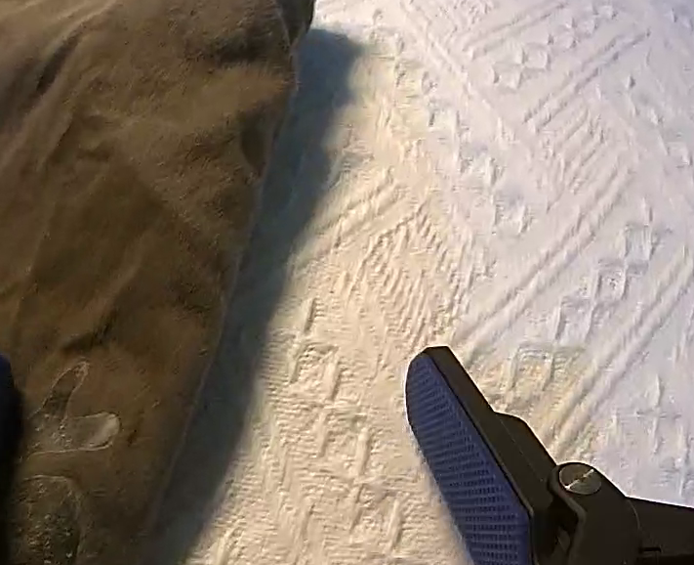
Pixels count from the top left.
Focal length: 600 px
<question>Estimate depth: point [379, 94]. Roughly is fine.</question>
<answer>0.17 m</answer>
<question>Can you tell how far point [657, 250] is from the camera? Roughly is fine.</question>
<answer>0.16 m</answer>
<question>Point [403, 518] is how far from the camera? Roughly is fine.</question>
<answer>0.12 m</answer>
